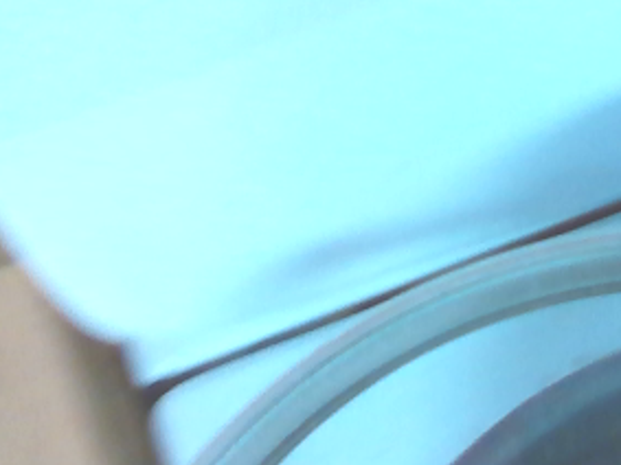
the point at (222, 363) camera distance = 35.2 cm
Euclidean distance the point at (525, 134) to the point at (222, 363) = 10.9 cm
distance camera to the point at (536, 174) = 31.3 cm
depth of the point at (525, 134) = 29.0 cm
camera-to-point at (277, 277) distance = 32.1 cm
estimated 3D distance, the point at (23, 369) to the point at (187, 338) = 4.3 cm
